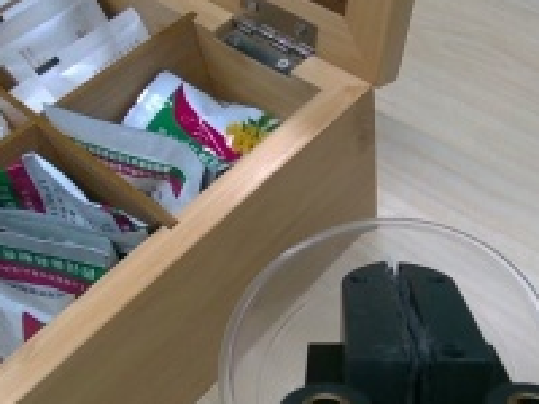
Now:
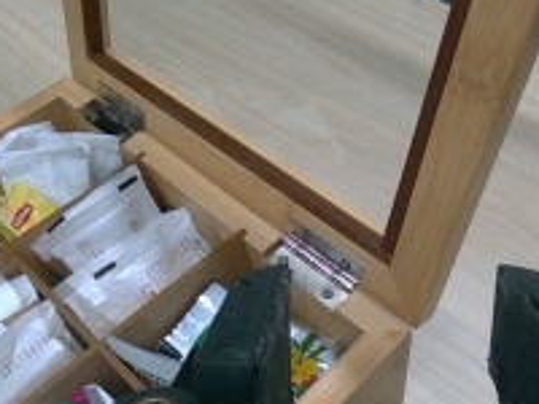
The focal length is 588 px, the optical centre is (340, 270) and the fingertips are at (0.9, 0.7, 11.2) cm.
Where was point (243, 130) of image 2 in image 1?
out of view
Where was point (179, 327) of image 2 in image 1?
[130, 112]
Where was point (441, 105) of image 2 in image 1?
out of view
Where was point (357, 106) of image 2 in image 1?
out of view
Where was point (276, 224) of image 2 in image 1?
[228, 6]
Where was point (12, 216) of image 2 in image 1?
out of view
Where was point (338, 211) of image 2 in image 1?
out of view
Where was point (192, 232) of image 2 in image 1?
[142, 34]
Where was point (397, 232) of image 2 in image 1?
out of view
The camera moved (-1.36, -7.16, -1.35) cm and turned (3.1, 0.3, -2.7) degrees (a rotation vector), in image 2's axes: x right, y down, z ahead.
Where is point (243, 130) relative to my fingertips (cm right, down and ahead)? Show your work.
In image 1: out of view, so can't triangulate
Estimated depth ≈ 24.0 cm
Right of the camera = (x − centre x) × depth / focal length = (243 − 340) × 24.0 / 588 = -4.0 cm
Down from the camera = (y − centre y) × depth / focal length = (130 − 270) × 24.0 / 588 = -5.7 cm
From the fingertips = (right, down, depth) − fingertips = (-4.0, -5.7, 24.0) − (0.9, 0.7, 11.2) = (-4.9, -6.4, 12.8) cm
Between the fingers? no
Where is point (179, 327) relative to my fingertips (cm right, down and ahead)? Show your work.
In image 1: (130, 112)
Lens distortion: small
Without the rotation = (130, 112) rotated by (-3.1, -0.3, 2.7) degrees = (136, 136)
Shift in y = 136 − 327 = -191 px
Pixels from centre = 136 − 270 = -134 px
Depth = (focal length × move down − pixels from centre × move ahead) / shift = (588 × (-7.16) − (-134) × (-1.35)) / (-191) = (-4210.08 − 180.9) / (-191) = -4390.98 / (-191) = 23.0 cm
Right of the camera = (x − centre x) × depth / focal length = (179 − 340) × 23.0 / 588 = -6.3 cm
Down from the camera = (y − centre y) × depth / focal length = (327 − 270) × 23.0 / 588 = 2.2 cm
From the fingertips = (right, down, depth) − fingertips = (-6.3, 2.2, 23.0) − (0.9, 0.7, 11.2) = (-7.2, 1.5, 11.8) cm
Between the fingers? no
